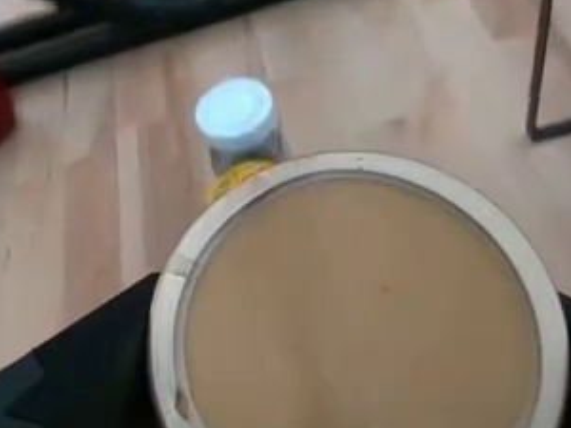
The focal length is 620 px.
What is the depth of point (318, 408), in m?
0.08
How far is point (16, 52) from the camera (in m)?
0.58
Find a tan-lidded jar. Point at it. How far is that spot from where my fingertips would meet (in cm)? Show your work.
Where the fingertips would meet: at (350, 304), depth: about 10.9 cm
Tan-lidded jar: at (356, 337), depth: about 8.6 cm
Forward = object depth - fingertip depth = 8.6 - 10.9 = -2.3 cm
Right of the fingertips: about -0.1 cm
Down from the fingertips: about 0.1 cm
Straight-line distance = sqrt(forward^2 + right^2 + down^2) = sqrt((-2.3)^2 + (-0.1)^2 + 0.1^2) = 2.3 cm
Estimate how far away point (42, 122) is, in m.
0.54
